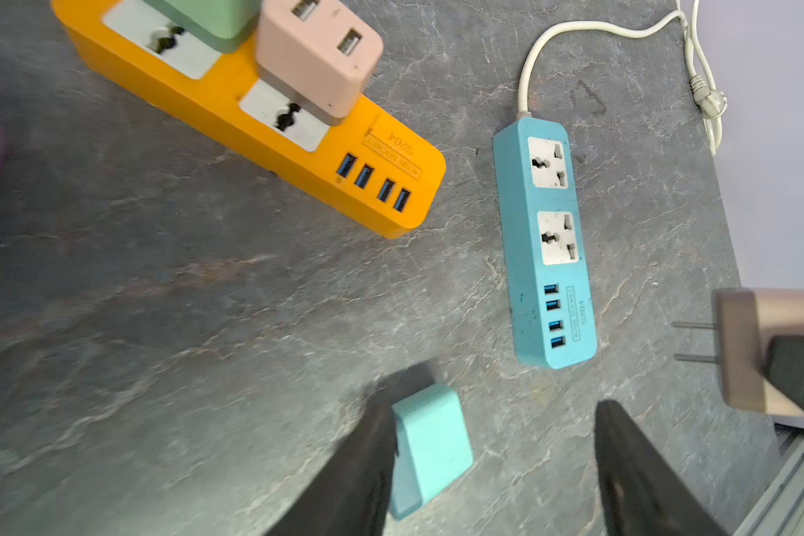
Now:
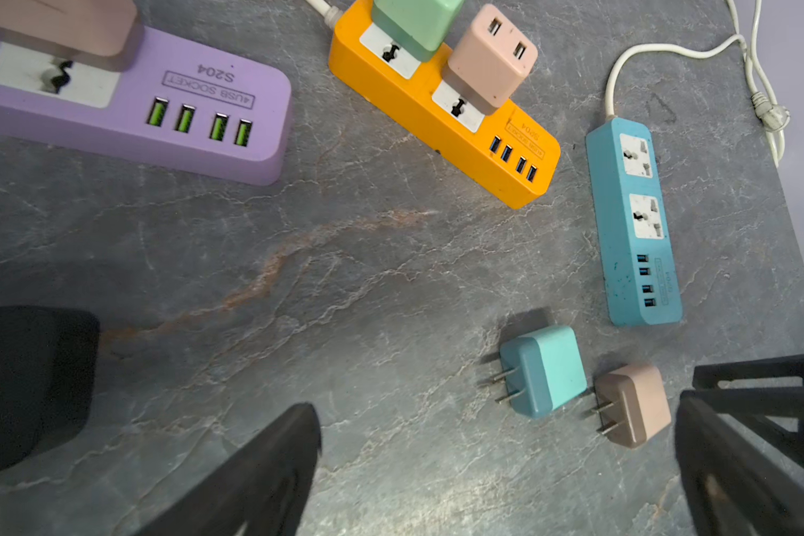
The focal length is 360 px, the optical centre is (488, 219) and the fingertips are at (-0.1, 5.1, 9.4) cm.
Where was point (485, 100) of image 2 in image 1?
[320, 108]
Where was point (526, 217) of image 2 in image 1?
[407, 247]
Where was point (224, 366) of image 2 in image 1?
out of view
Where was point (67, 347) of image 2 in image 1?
out of view
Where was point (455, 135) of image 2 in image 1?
[281, 156]
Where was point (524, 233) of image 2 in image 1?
[404, 269]
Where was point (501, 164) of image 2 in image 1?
[355, 192]
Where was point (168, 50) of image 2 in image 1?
out of view
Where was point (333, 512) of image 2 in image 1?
out of view
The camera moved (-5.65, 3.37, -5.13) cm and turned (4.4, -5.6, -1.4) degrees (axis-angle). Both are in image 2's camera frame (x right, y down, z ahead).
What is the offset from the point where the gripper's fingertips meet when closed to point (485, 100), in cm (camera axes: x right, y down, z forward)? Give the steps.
In image 1: (320, 108)
Lens distortion: small
With the camera's turn undone = (320, 108) rotated by (-4.4, 5.6, 1.4) degrees = (366, 138)
Parallax in x = 366 − 485 = -119 px
Pixels from centre = 366 − 488 = -122 px
Depth = (focal length × move right − pixels from centre × move ahead) ÷ parallax = (360 × (-5.65) − (-122) × (-5.13)) ÷ (-119) = (-2034 − 625.86) ÷ (-119) = -2659.86 ÷ (-119) = 22.4 cm
Right of the camera ≈ -0.2 cm
Down from the camera ≈ -6.9 cm
From the fingertips = (right, down, depth) − fingertips = (-0.2, -6.9, 22.4) − (-0.1, 5.1, 9.4) = (-0.1, -12.0, 13.0) cm
Would the fingertips close on that exact spot? no
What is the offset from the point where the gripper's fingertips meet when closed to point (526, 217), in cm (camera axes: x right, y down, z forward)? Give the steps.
In image 1: (407, 247)
Lens distortion: small
With the camera's turn undone = (407, 247) rotated by (-4.4, 5.6, 1.4) degrees = (442, 273)
Parallax in x = 442 − 526 = -84 px
Pixels from centre = 442 − 488 = -46 px
Depth = (focal length × move right − pixels from centre × move ahead) ÷ parallax = (360 × (-5.65) − (-46) × (-5.13)) ÷ (-84) = (-2034 − 235.98) ÷ (-84) = -2269.98 ÷ (-84) = 27.0 cm
Right of the camera = (x − centre x) × depth ÷ focal length = (526 − 488) × 27.0 ÷ 360 = 2.9 cm
Down from the camera = (y − centre y) × depth ÷ focal length = (217 − 219) × 27.0 ÷ 360 = -0.1 cm
From the fingertips = (right, down, depth) − fingertips = (2.9, -0.1, 27.0) − (-0.1, 5.1, 9.4) = (3.0, -5.2, 17.6) cm
Would the fingertips close on that exact spot? no
